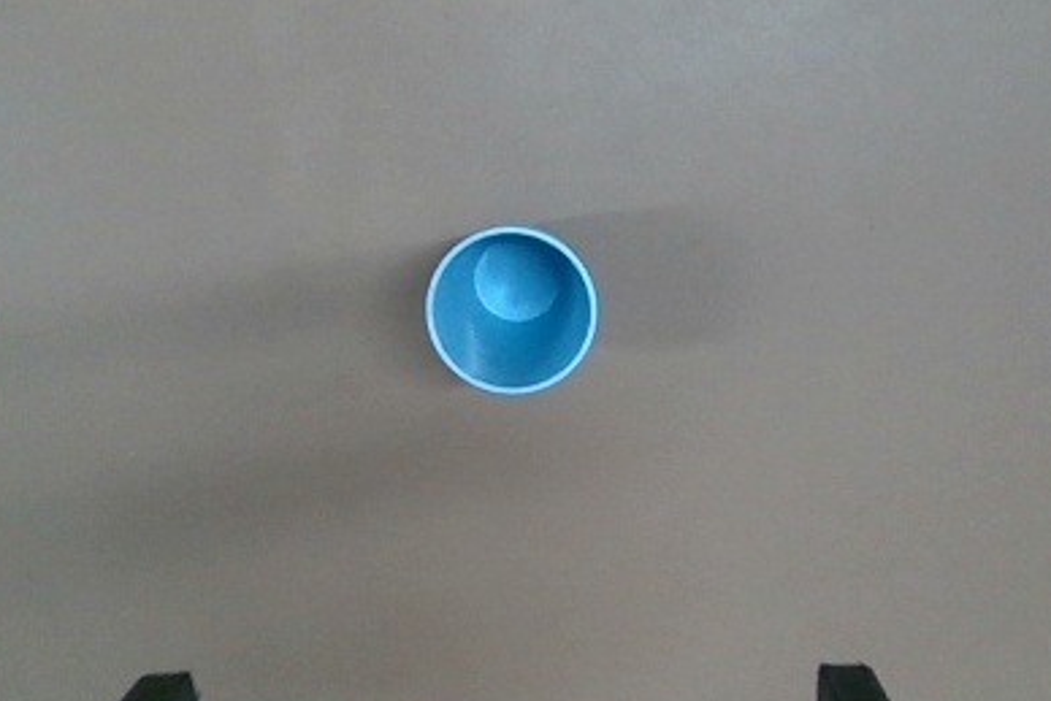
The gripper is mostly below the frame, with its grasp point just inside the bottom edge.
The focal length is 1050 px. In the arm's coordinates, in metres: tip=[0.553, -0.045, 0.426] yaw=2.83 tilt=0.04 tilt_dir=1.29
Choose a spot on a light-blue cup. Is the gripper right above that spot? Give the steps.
Light-blue cup: pixel (513, 307)
Going straight down, the gripper lands at: (550, 295)
Gap right in the image ≈ -0.021 m
Gap up in the image ≈ -0.007 m
Image right, in the arm's axes = (cos(yaw), sin(yaw)) = (cos(2.83), sin(2.83)) = (-0.952, 0.307)
Image up, in the arm's axes = (-sin(yaw), cos(yaw)) = (-0.307, -0.952)
Move = gap right × image right + gap up × image up = -0.021 × (-0.952, 0.307) + (-0.007) × (-0.307, -0.952) = (0.022, 0.000) m
Goal = tip + move = (0.553, -0.045) + (0.022, 0.000) = (0.575, -0.045) m
Length of the move = √(0.022² + 0.000²) = 0.022 m
Lined up (within 0.02 m)? 0.022 ≥ 0.02, so no
